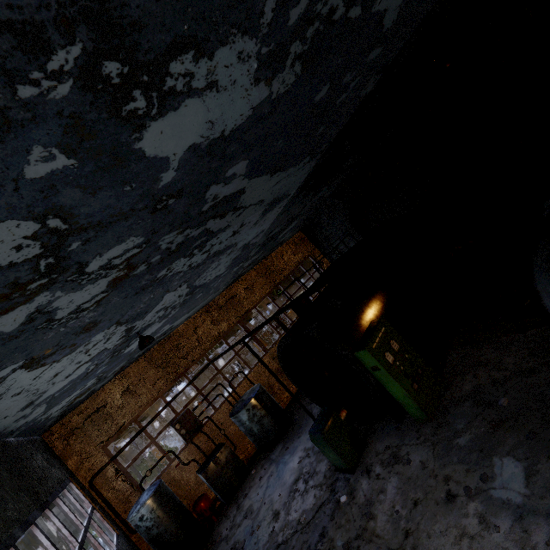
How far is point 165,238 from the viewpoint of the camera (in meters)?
4.45

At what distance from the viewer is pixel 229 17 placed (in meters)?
2.13

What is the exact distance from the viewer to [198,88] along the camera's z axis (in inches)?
97.0

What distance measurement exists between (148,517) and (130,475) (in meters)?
1.95

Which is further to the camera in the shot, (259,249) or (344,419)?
(259,249)

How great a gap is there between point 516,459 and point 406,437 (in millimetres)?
2508

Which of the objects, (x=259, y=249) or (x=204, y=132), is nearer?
(x=204, y=132)

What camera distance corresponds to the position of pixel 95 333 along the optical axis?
18.3 feet

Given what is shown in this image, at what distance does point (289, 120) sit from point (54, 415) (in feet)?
36.7

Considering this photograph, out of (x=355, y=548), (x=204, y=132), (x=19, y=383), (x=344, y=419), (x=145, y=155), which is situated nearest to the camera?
(x=145, y=155)

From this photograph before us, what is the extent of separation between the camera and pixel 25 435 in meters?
8.15

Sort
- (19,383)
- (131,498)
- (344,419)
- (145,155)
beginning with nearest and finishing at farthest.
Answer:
1. (145,155)
2. (19,383)
3. (344,419)
4. (131,498)

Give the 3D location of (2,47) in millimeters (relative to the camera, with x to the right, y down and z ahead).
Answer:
(-1333, -1111, 1344)

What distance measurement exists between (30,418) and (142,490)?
5652 millimetres

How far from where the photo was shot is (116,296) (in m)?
4.88

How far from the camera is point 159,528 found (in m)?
9.35

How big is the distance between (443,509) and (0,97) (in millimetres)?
7878

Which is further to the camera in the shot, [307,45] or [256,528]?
[256,528]

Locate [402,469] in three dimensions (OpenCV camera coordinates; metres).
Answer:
(2.96, 4.52, 6.38)

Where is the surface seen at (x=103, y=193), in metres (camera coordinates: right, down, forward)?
(-1.64, -0.78, 2.63)

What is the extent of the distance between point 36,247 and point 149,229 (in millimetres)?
1406

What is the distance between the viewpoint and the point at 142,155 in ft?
8.57

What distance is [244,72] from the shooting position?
2.74 meters
